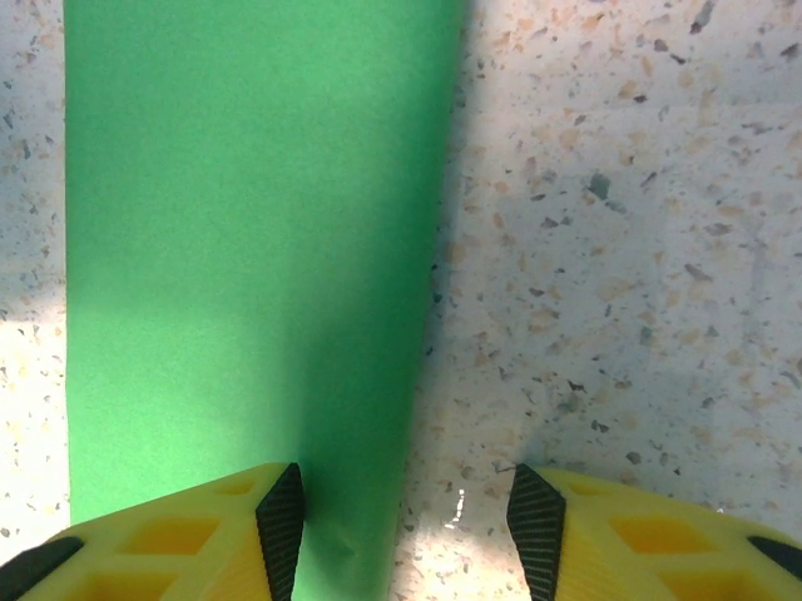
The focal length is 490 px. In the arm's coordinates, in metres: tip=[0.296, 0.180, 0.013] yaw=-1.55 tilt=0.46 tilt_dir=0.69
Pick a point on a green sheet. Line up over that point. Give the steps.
Green sheet: at (257, 143)
Going straight down, the gripper lands at: (418, 474)
Gap right in the image ≈ -0.031 m
Gap up in the image ≈ 0.066 m
Image right, in the arm's axes = (cos(yaw), sin(yaw)) = (cos(-1.55), sin(-1.55)) = (0.021, -1.000)
Image up, in the arm's axes = (-sin(yaw), cos(yaw)) = (1.000, 0.021)
Move = gap right × image right + gap up × image up = -0.031 × (0.021, -1.000) + 0.066 × (1.000, 0.021) = (0.065, 0.032) m
Goal = tip + move = (0.296, 0.180) + (0.065, 0.032) = (0.361, 0.212) m
Length of the move = √(0.065² + 0.032²) = 0.072 m
Lined up before moving (within 0.02 m)? 0.072 ≥ 0.02, so no
